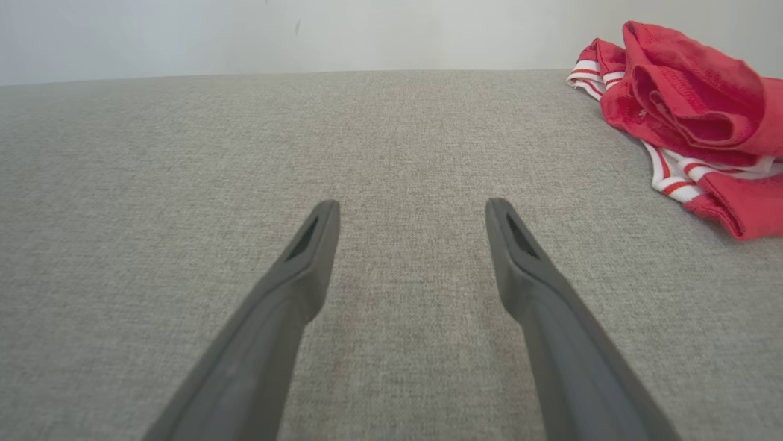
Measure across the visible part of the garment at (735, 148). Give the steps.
Physical size ≈ 6.5 cm
Opposite edges: (712, 219), (760, 77)
Size in pixels = √((760 - 712)² + (219 - 77)²) = 150 px
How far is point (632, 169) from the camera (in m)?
0.192
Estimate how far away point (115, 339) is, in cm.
11.5
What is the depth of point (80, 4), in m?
0.453
